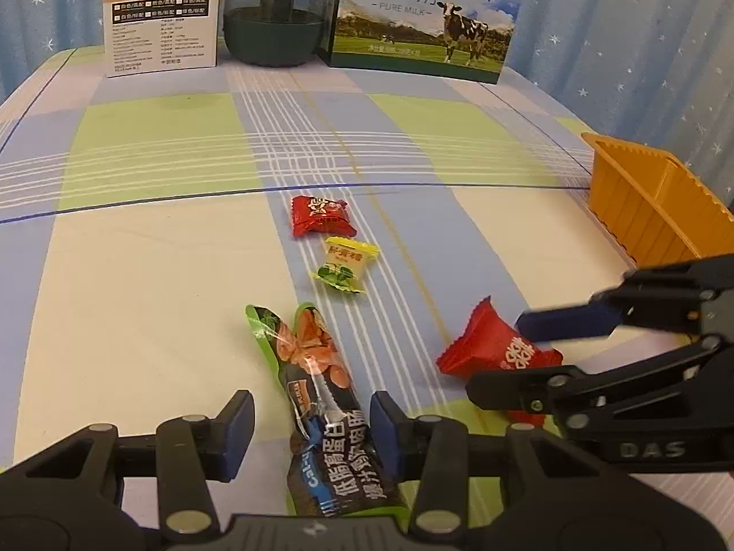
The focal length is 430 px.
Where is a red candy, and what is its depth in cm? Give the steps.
Location: (313, 214)
Opposite edges: (292, 216), (347, 216)
Size in the image = 347 - 292 = 55 px
Physical size ≈ 3.4 cm
Distance = focal length * physical size / size in the image = 430 * 3.4 / 55 = 26.6 cm
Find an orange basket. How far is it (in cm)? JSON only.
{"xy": [656, 208], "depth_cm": 25.2}
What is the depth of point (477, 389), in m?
0.179
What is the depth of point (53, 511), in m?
0.055
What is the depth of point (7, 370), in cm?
17.4
